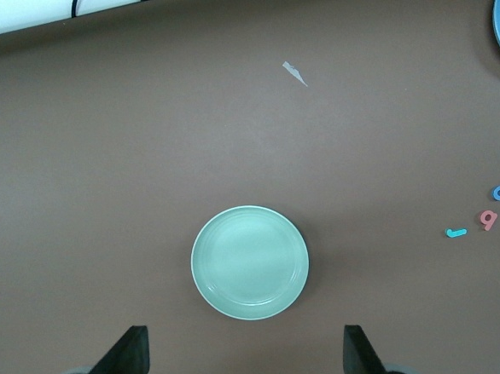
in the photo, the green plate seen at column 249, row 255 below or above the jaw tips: above
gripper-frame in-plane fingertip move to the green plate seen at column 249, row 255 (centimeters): left by 2.2, down by 5.5
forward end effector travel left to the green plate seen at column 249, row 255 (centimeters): 40.7
